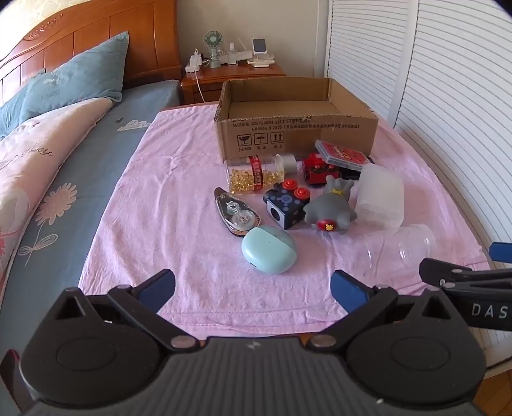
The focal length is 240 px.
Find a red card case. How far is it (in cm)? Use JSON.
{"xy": [342, 153], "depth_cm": 32.1}
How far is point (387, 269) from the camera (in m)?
0.233
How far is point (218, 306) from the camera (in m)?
0.218
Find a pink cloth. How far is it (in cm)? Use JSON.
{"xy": [179, 198], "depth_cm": 32.4}
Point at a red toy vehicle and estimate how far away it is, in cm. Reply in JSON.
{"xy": [320, 171], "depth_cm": 31.1}
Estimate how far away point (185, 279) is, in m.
0.238
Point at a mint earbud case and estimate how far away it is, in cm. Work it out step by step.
Pixel: (268, 250)
Edge pixels: (248, 231), (291, 267)
Span in the image = sqrt((291 - 248)^2 + (267 - 231)^2) = 56 px
Real span ≈ 5.9 cm
Depth = focal length * real span / span in the image = 240 * 5.9 / 56 = 25.3 cm
